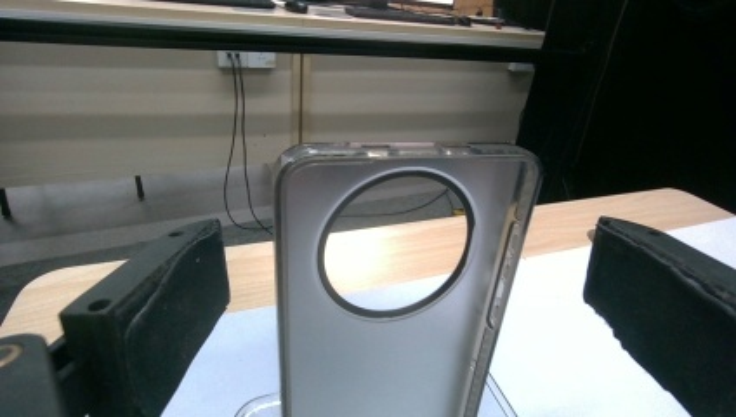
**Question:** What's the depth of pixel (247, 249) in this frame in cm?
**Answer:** 34.3 cm

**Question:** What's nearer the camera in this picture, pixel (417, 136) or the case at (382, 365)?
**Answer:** the case at (382, 365)

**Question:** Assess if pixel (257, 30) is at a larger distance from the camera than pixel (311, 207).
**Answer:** yes

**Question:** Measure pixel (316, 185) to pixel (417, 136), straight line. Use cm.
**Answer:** 158.1 cm

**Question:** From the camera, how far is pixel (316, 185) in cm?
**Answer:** 9.5 cm

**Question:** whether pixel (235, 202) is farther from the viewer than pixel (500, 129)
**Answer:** no

